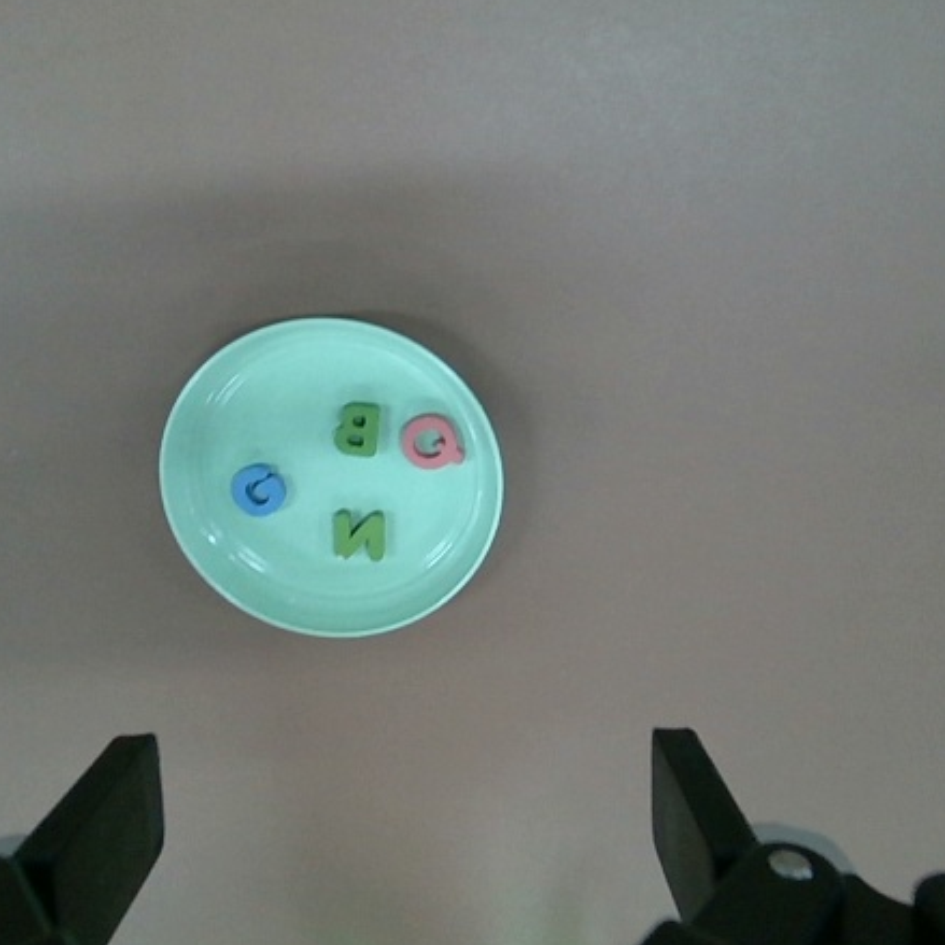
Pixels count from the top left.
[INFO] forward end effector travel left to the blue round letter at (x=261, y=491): 33.8 cm
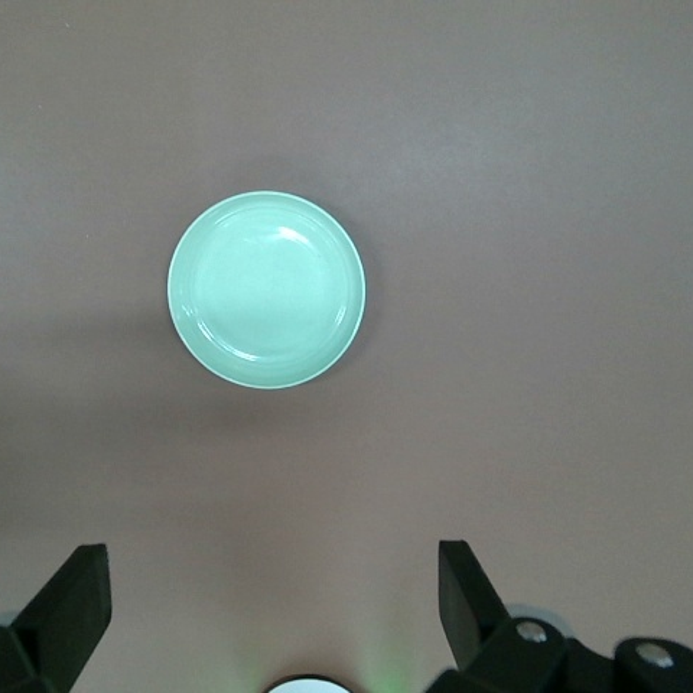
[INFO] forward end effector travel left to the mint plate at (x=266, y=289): 42.9 cm
